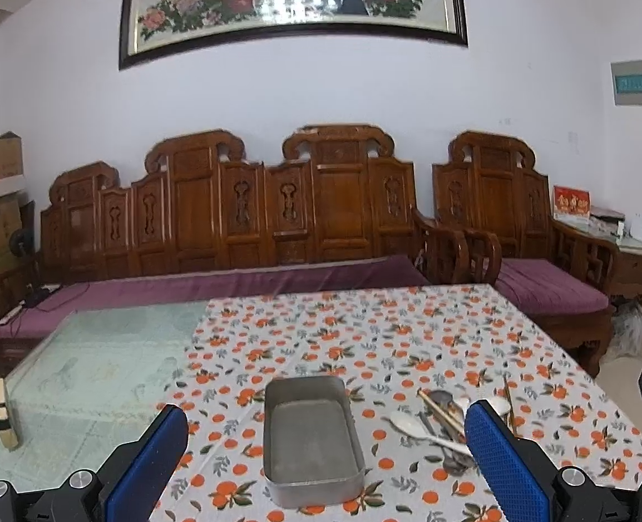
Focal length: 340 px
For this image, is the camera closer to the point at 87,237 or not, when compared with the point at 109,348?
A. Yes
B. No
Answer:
B. No
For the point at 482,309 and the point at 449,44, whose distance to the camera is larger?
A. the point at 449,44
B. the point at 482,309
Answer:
A. the point at 449,44
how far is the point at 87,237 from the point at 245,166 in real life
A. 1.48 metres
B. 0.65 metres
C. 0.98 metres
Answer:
C. 0.98 metres
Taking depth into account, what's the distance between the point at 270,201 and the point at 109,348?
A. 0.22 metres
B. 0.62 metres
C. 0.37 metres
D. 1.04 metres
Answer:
D. 1.04 metres
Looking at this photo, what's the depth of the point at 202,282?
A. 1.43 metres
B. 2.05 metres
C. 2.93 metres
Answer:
A. 1.43 metres
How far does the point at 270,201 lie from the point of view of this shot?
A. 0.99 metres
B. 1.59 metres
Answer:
B. 1.59 metres
